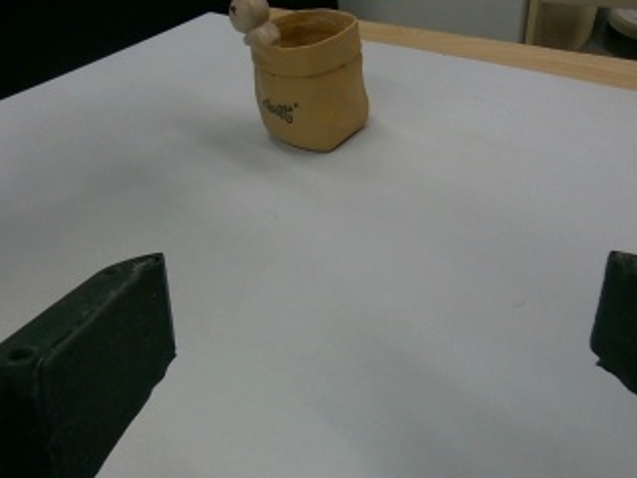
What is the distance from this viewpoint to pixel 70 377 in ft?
0.206

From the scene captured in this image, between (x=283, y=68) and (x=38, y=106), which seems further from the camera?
(x=38, y=106)

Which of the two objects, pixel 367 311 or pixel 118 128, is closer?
pixel 367 311

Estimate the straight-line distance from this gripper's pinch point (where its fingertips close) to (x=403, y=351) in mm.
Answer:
88

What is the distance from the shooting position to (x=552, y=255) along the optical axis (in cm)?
20.8

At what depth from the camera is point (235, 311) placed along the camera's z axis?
0.221 metres

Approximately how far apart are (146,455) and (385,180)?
196 mm

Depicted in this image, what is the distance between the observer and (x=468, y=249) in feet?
0.725

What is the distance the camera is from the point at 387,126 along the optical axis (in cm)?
32.5

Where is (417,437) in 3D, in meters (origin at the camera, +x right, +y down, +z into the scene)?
(0.037, 0.074, 0.159)

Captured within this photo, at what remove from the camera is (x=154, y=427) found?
18.4cm

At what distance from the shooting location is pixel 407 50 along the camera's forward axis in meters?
0.425

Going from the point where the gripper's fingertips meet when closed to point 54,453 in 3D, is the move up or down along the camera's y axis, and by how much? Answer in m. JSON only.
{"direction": "down", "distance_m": 0.022}

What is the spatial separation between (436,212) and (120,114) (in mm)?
340

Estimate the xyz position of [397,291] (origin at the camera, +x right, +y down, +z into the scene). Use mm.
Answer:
(39, 26, 210)

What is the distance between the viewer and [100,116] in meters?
0.440

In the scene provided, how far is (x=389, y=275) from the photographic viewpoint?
219 millimetres

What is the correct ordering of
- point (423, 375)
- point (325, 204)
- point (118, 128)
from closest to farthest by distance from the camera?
point (423, 375) → point (325, 204) → point (118, 128)

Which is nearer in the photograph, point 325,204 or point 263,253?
point 263,253

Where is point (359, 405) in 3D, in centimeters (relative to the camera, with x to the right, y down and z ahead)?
(1.7, 6.7, 17.2)

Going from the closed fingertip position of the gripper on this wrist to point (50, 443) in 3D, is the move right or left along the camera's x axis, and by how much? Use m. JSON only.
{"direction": "left", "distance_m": 0.051}

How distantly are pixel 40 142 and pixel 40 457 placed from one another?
17.26 inches

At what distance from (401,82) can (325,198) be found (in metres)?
0.165

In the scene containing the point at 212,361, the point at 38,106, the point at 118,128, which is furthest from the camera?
the point at 38,106

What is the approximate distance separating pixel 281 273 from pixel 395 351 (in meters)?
0.077

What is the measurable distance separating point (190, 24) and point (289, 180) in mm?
455

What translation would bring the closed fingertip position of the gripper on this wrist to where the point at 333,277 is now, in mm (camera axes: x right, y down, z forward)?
(-7, 14, 114)
